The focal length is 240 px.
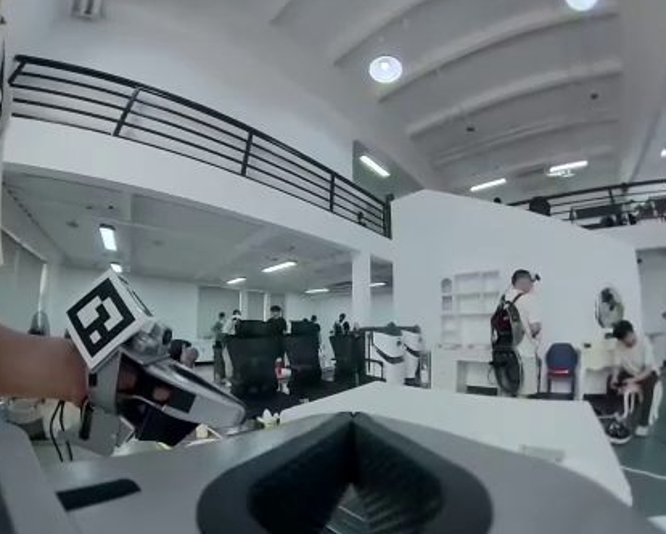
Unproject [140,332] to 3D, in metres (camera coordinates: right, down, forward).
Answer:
(-0.180, 0.055, 0.190)

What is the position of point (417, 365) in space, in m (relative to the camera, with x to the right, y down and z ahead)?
(1.289, 1.503, 3.372)

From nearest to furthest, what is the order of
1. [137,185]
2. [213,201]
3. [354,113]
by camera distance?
[137,185], [213,201], [354,113]

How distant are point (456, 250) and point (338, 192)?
2325 mm

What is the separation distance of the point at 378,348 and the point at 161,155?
3354mm

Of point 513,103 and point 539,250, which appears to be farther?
point 513,103

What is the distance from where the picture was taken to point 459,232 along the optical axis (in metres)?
3.689

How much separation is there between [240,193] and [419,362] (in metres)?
3.374

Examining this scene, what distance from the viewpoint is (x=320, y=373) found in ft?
8.587

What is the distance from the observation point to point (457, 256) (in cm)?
362.5

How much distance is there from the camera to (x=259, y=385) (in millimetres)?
2037

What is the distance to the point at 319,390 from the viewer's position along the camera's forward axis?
7.614ft

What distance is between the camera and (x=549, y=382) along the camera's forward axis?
7.252ft

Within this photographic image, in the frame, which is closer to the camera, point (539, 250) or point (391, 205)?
point (539, 250)

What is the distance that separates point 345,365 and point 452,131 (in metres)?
6.454

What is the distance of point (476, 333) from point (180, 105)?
510.8cm

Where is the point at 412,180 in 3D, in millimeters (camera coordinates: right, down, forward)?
(2129, -2382, 6312)

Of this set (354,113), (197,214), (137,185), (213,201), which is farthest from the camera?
(354,113)

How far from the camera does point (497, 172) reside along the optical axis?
655.7 cm

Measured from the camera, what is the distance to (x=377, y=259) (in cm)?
446.3

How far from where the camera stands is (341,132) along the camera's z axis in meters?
4.590

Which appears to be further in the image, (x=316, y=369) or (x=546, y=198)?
(x=546, y=198)

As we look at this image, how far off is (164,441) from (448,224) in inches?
170.70
